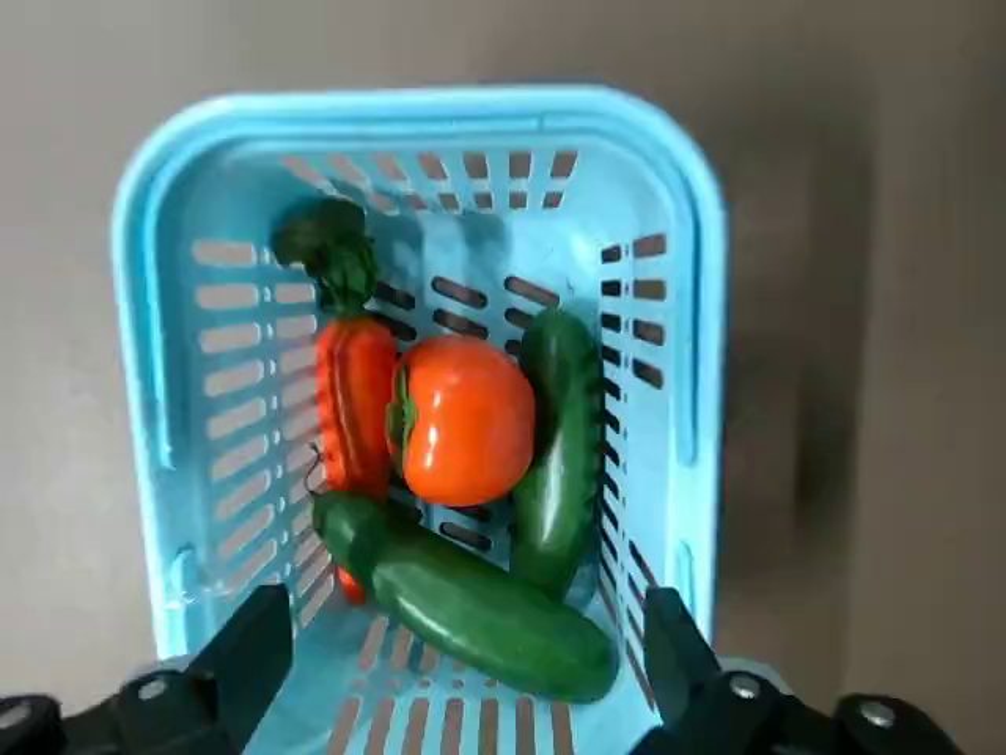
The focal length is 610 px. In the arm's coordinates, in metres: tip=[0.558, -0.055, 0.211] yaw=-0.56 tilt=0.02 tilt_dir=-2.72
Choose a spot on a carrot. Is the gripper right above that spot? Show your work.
Carrot: at (354, 409)
Where the gripper would land: (490, 464)
Error right in the image: about -0.072 m
Error up in the image: about 0.019 m
Image right, in the arm's axes = (cos(yaw), sin(yaw)) = (cos(-0.56), sin(-0.56)) = (0.847, -0.531)
Image up, in the arm's axes = (-sin(yaw), cos(yaw)) = (0.531, 0.847)
Move = error right * image right + error up * image up = -0.072 * (0.847, -0.531) + 0.019 * (0.531, 0.847) = (-0.051, 0.054) m
Target = tip + move = (0.558, -0.055) + (-0.051, 0.054) = (0.507, -0.001) m
Distance to move = sqrt((-0.051)^2 + 0.054^2) = 0.074 m
Lined up (within 0.02 m)? 0.074 >= 0.02, so no
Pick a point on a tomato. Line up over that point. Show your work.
Tomato: at (462, 422)
Where the gripper would land: (490, 464)
Error right in the image: about -0.012 m
Error up in the image: about 0.021 m
Image right, in the arm's axes = (cos(yaw), sin(yaw)) = (cos(-0.56), sin(-0.56)) = (0.847, -0.531)
Image up, in the arm's axes = (-sin(yaw), cos(yaw)) = (0.531, 0.847)
Move = error right * image right + error up * image up = -0.012 * (0.847, -0.531) + 0.021 * (0.531, 0.847) = (0.001, 0.024) m
Target = tip + move = (0.558, -0.055) + (0.001, 0.024) = (0.559, -0.031) m
Distance to move = sqrt(0.001^2 + 0.024^2) = 0.024 m
Lined up already (within 0.02 m)? 0.024 >= 0.02, so no
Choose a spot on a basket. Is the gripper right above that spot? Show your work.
Basket: at (692, 316)
Where the gripper would land: (490, 464)
Error right in the image: about 0.069 m
Error up in the image: about 0.068 m
Image right, in the arm's axes = (cos(yaw), sin(yaw)) = (cos(-0.56), sin(-0.56)) = (0.847, -0.531)
Image up, in the arm's axes = (-sin(yaw), cos(yaw)) = (0.531, 0.847)
Move = error right * image right + error up * image up = 0.069 * (0.847, -0.531) + 0.068 * (0.531, 0.847) = (0.095, 0.021) m
Target = tip + move = (0.558, -0.055) + (0.095, 0.021) = (0.653, -0.034) m
Distance to move = sqrt(0.095^2 + 0.021^2) = 0.097 m
Lined up (within 0.02 m)? 0.097 >= 0.02, so no
